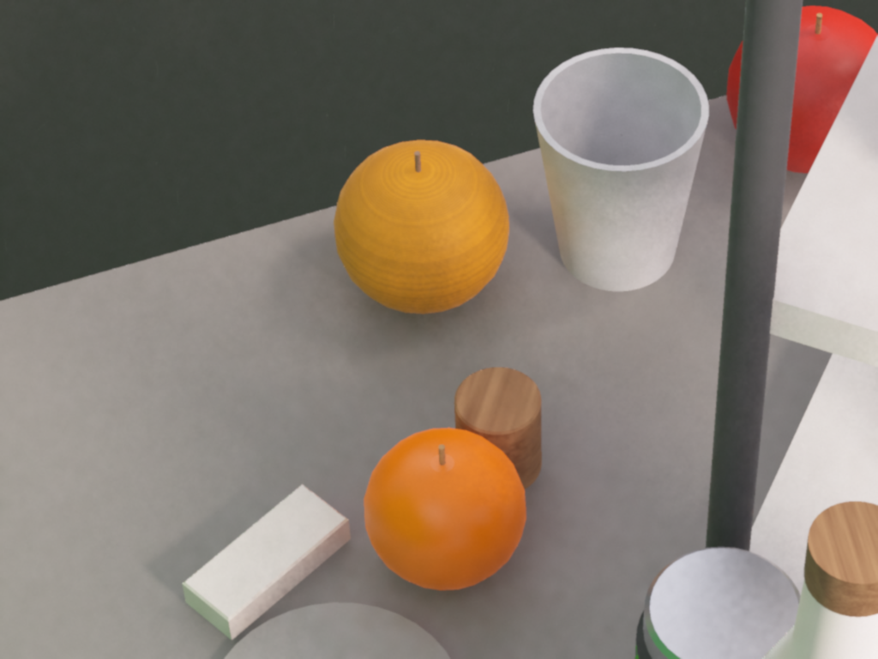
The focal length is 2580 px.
Out of the point at (421, 93) and the cylinder located at (504, 416), which one is the farther away?
the point at (421, 93)
Out of the point at (448, 105) and the block located at (267, 561), which one is the farther away?
the point at (448, 105)
Out of the cup located at (619, 127) and the point at (764, 154), which one is the farther away?
the cup located at (619, 127)
Looking at this photo, what's the depth of the point at (803, 536) (mm)?
1020 mm
